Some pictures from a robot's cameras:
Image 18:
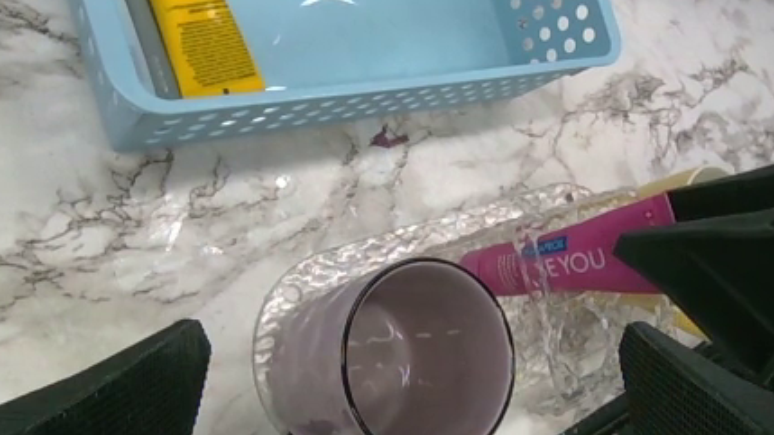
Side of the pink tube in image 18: right.
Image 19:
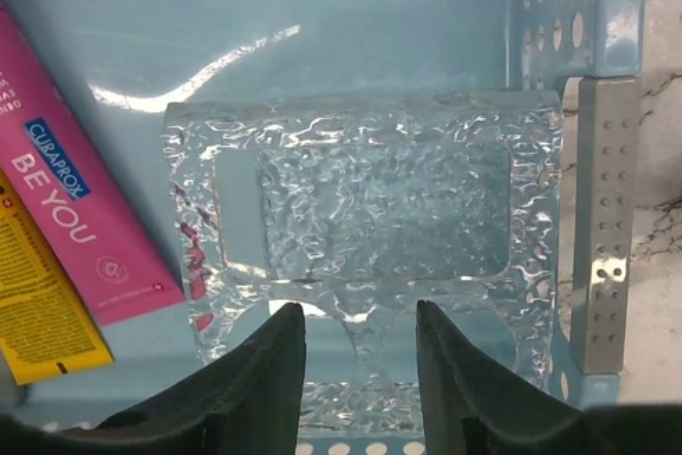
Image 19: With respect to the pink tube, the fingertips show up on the right side of the frame.
